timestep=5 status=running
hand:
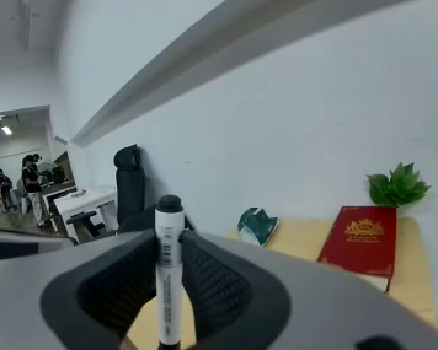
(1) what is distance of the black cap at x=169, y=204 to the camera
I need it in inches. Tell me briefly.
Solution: Maybe 4.2 inches.
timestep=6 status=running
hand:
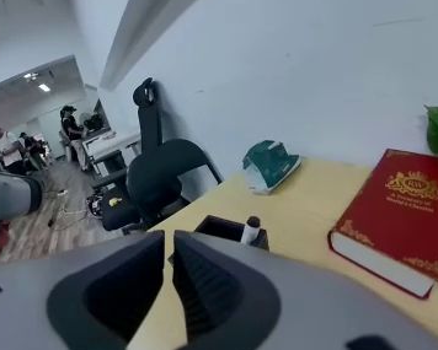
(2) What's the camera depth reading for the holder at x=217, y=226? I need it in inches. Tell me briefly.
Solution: Roughly 10.6 inches.
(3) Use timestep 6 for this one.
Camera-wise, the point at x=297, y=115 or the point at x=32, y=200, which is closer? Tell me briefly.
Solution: Pretty sure it's the point at x=32, y=200.
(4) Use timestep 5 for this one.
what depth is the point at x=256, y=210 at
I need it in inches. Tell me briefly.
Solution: Its depth is about 27.8 inches.
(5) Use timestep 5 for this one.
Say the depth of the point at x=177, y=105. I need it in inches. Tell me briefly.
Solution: It's roughly 34.3 inches from the lens.
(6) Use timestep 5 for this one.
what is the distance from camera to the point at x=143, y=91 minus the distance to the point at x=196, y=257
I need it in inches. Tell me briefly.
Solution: The point at x=143, y=91 is farther by 35.0 inches.
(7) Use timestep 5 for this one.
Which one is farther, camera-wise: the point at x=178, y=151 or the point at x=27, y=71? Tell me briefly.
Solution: The point at x=27, y=71 is the farther one.
